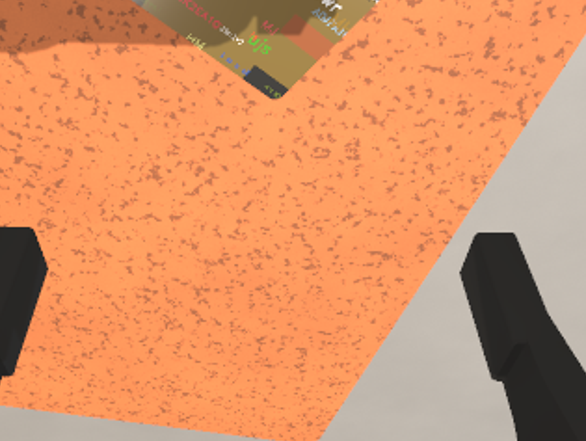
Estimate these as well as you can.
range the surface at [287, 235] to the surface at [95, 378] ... 16 cm
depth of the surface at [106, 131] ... 21 cm
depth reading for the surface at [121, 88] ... 20 cm
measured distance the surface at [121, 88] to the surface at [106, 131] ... 2 cm
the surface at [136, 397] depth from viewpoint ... 34 cm
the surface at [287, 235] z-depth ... 25 cm
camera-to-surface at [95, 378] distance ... 33 cm
